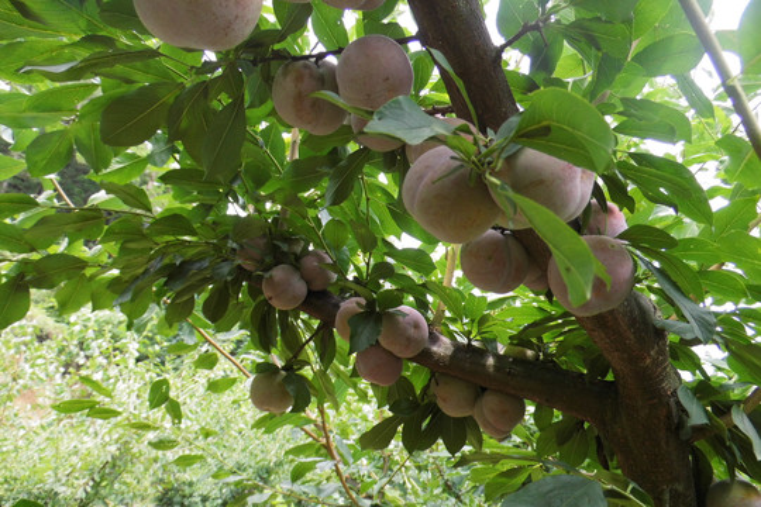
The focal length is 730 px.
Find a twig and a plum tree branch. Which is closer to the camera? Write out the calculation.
Twig: pixel (320, 54), depth ≈ 51.2 cm
Plum tree branch: pixel (499, 371), depth ≈ 66.4 cm
Comparison: 51.2 < 66.4
Closer: twig
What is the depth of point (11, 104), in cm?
60.2
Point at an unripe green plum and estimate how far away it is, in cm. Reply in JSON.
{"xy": [448, 197], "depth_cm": 39.3}
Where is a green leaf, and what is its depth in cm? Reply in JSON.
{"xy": [567, 130], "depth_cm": 35.0}
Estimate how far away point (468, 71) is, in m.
0.475
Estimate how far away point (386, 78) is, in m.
0.468
